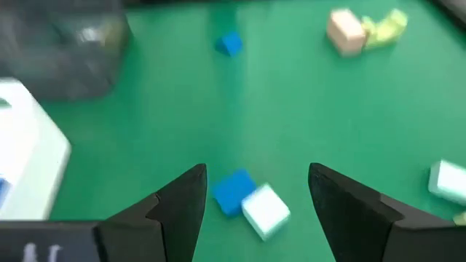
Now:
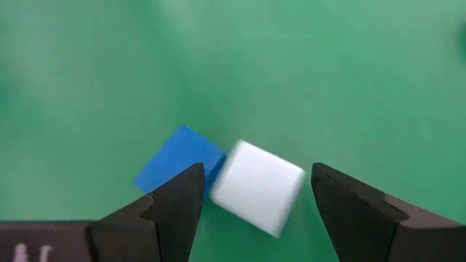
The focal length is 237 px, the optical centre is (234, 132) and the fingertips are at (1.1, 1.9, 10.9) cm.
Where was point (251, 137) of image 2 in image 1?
[275, 183]
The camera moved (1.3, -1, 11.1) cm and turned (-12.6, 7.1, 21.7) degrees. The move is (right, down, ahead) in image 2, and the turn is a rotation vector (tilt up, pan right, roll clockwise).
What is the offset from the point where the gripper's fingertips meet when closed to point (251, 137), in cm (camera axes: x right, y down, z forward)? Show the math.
Same point in image 1: (275, 183)
Lens distortion: small, but the point shifts too little to triangulate reliably
Depth by eye ≈ 13.8 cm
Right of the camera = (x - centre x) * depth / focal length = (251 - 234) * 13.8 / 237 = 1.0 cm
Down from the camera = (y - centre y) * depth / focal length = (137 - 132) * 13.8 / 237 = 0.3 cm
From the fingertips = (right, down, depth) - fingertips = (1.0, 0.3, 13.8) - (1.1, 1.9, 10.9) = (-0.1, -1.6, 2.9) cm
Would the fingertips close on that exact spot? no
